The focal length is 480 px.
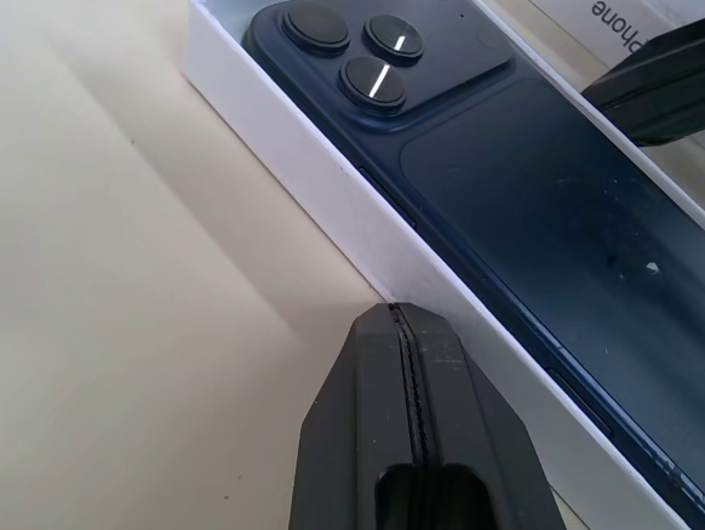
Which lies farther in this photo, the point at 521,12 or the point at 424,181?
the point at 521,12

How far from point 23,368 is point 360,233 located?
66 millimetres

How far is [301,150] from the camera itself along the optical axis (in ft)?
0.339

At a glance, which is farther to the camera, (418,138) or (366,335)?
(418,138)

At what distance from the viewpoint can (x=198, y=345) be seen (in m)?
0.092

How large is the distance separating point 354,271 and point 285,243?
0.68 inches

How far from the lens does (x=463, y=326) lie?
90mm

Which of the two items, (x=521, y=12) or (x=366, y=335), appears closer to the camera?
(x=366, y=335)

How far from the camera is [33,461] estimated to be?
7.5 cm

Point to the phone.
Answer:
(532,214)

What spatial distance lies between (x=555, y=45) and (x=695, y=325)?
0.498 ft

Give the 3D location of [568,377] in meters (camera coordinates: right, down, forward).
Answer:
(0.040, 0.021, 0.087)

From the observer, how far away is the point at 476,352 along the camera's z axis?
90 mm

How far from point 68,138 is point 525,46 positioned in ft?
0.415

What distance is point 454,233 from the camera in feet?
0.306

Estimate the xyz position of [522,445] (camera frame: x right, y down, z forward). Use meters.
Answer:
(0.022, 0.024, 0.062)

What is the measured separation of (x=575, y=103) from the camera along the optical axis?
136 millimetres

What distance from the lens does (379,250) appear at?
97 mm
